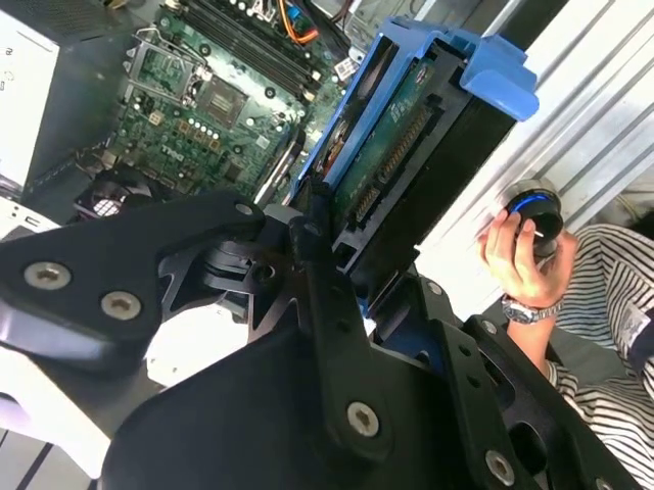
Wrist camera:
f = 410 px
For the processor chip at x=223, y=101, the width is 41 mm.
The picture puts the processor chip at x=223, y=101 at a depth of 429 mm.
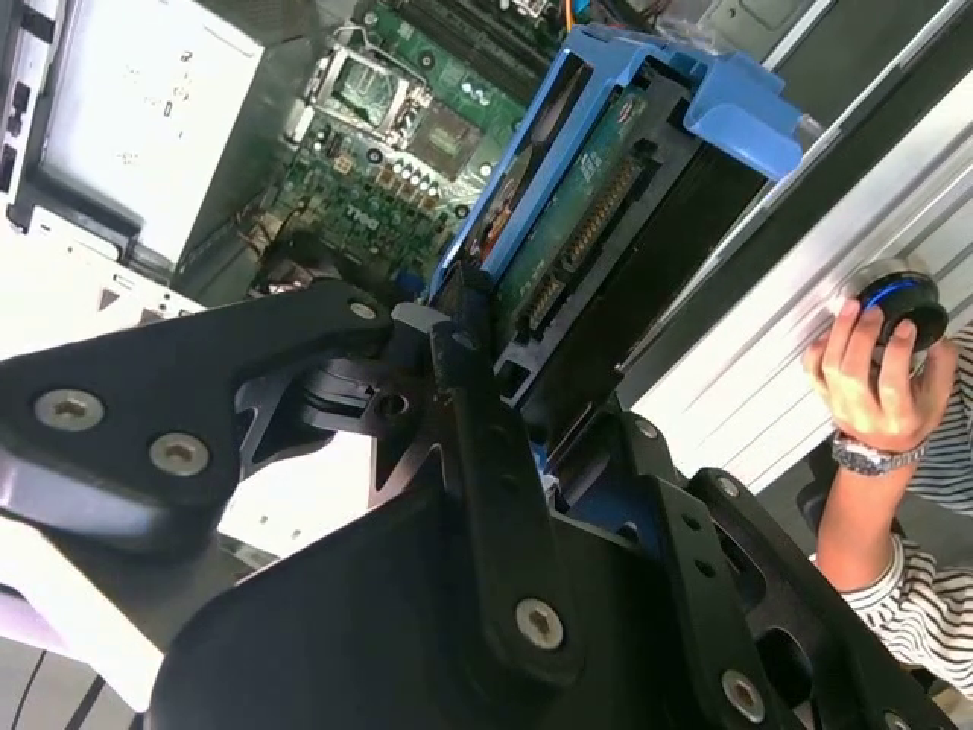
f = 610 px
The picture puts the processor chip at x=447, y=140 at a depth of 425 mm.
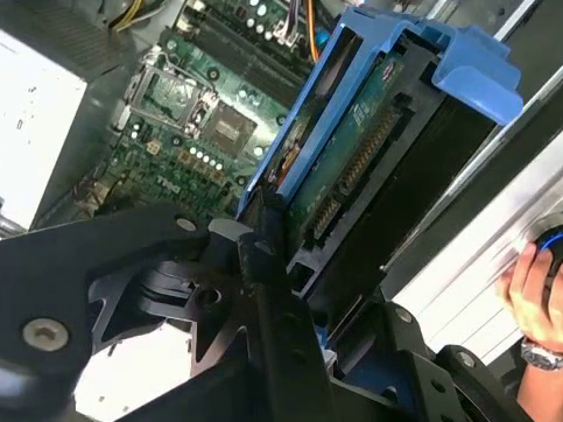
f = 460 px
The picture puts the processor chip at x=230, y=128 at a depth of 443 mm.
